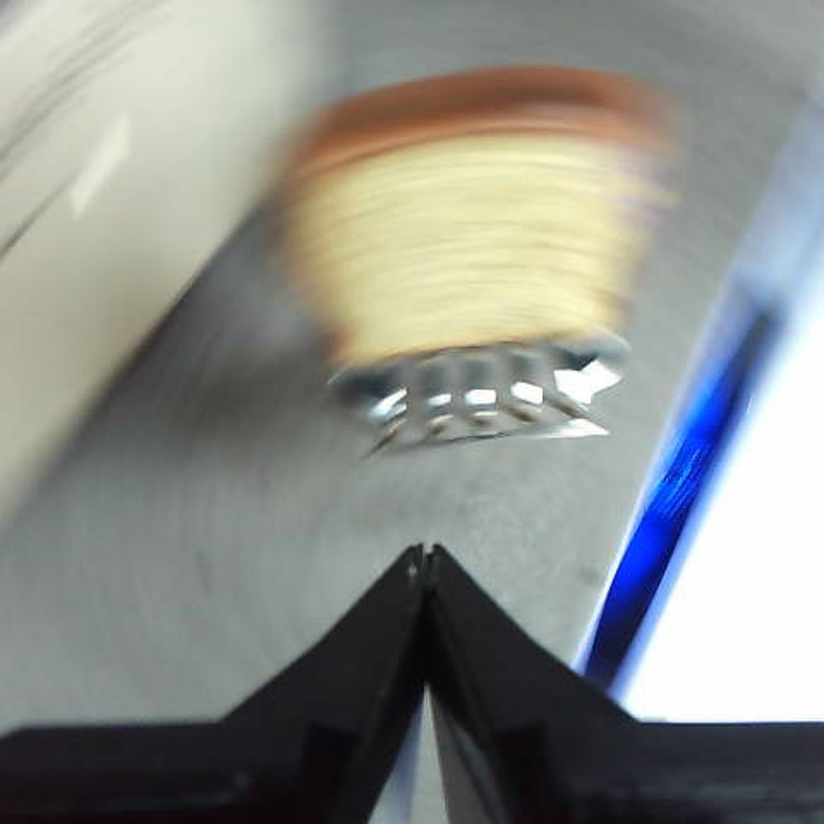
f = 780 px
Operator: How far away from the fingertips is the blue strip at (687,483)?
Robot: The fingertips are 21.6 cm from the blue strip at (687,483).
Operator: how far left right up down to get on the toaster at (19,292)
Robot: 11.8 cm left and 2.5 cm up should do it.
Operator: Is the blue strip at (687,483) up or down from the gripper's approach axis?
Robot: In the gripper frame, the vertical direction toward the blue strip at (687,483) is down.
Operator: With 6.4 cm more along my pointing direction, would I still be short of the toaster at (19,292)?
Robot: yep
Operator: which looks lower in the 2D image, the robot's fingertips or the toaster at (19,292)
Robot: In the 2D image, the robot's fingertips appear lower than the toaster at (19,292).
